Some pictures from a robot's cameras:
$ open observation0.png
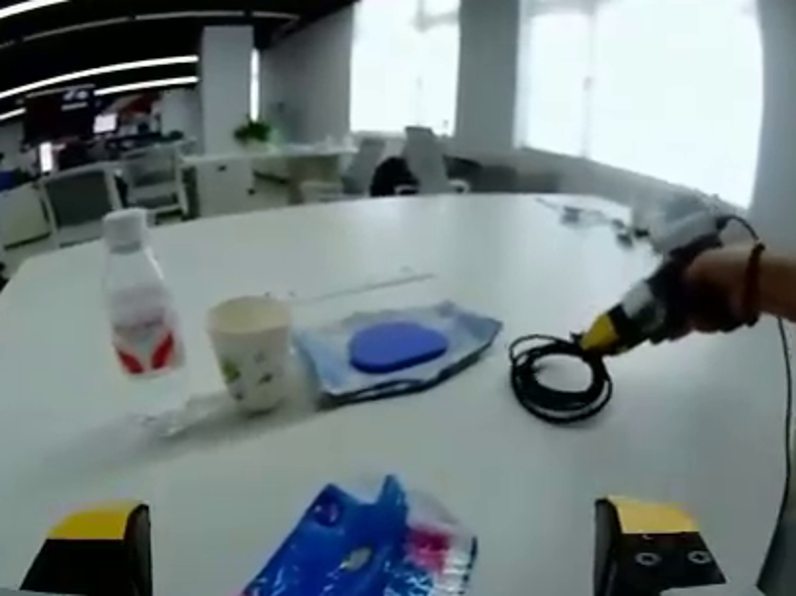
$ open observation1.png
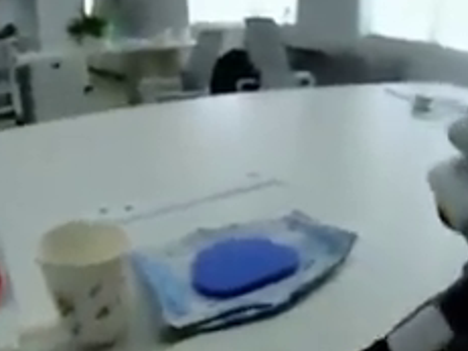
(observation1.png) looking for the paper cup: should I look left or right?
Left
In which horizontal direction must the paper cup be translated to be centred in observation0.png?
Right
